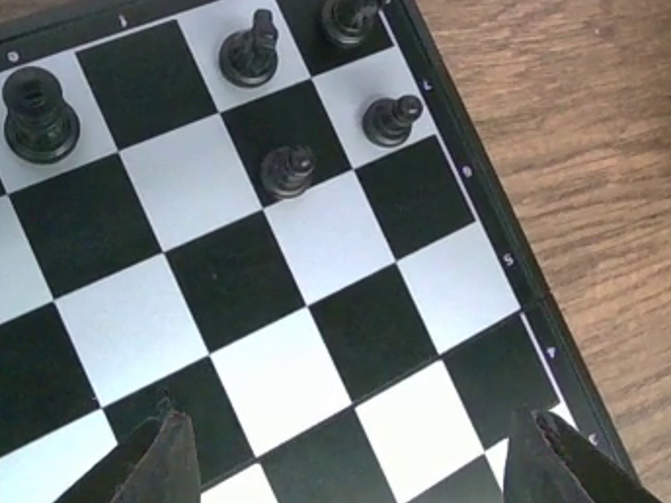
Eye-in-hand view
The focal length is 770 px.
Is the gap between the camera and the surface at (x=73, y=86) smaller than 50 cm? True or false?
true
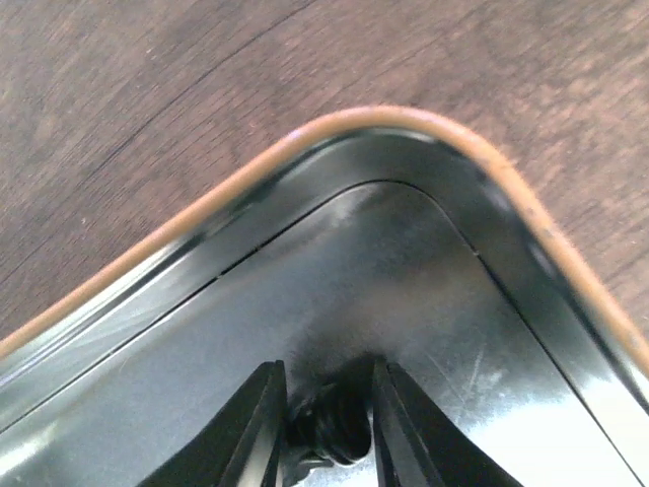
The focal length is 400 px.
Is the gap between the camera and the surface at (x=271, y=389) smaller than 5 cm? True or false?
false
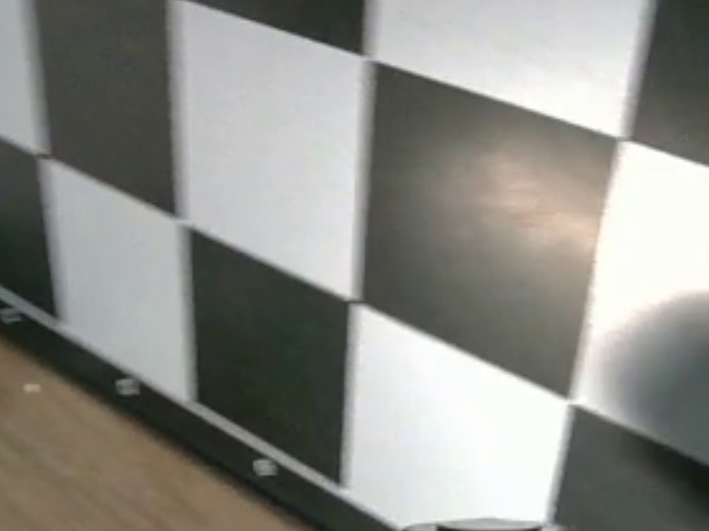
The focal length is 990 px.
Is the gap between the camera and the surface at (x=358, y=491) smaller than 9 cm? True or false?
false
